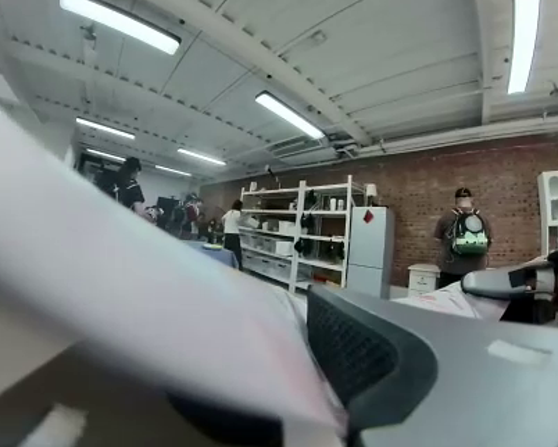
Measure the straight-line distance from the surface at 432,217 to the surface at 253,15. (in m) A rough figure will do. Approximately 3.46 meters
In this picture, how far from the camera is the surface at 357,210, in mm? Approximately 3002 millimeters
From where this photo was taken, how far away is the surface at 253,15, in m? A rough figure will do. Approximately 1.31 meters
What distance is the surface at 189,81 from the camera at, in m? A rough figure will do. Approximately 2.37 meters
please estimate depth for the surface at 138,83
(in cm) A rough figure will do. Approximately 241 centimeters
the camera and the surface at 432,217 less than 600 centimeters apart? Yes
